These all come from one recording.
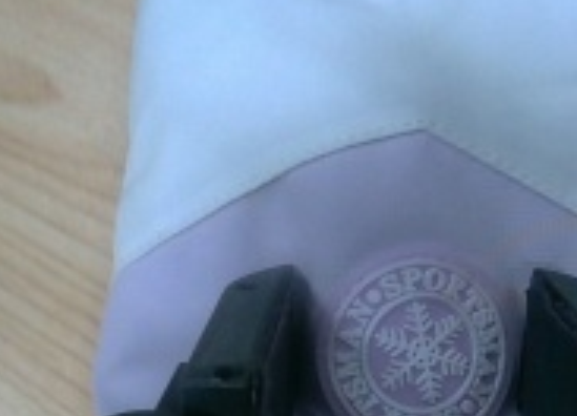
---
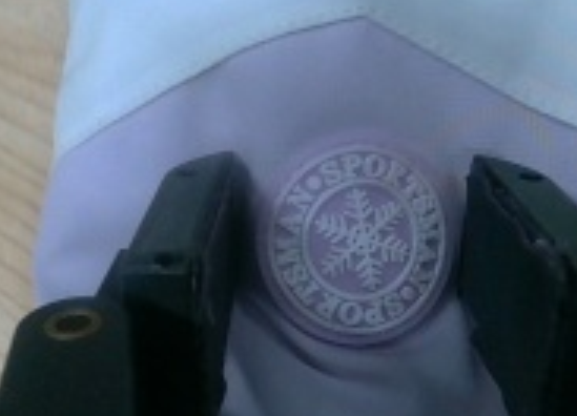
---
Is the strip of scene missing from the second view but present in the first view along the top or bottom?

top

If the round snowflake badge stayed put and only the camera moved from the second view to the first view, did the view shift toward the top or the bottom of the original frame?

the top

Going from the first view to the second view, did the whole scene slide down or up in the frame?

up

